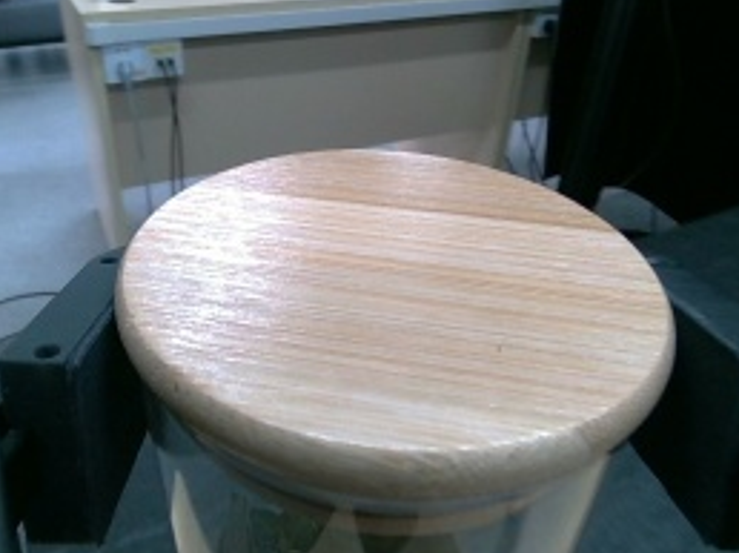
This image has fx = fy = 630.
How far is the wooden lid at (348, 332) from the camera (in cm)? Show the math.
Real size ≈ 6.2 cm
Endpoints: (121, 332), (671, 332)
Size in pixels = 671 - 121 = 550 px
Distance = focal length × real size / size in pixels = 630 × 6.2 / 550 = 7.1 cm
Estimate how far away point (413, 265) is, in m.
0.080
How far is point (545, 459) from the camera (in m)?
0.058
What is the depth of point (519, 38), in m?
1.665
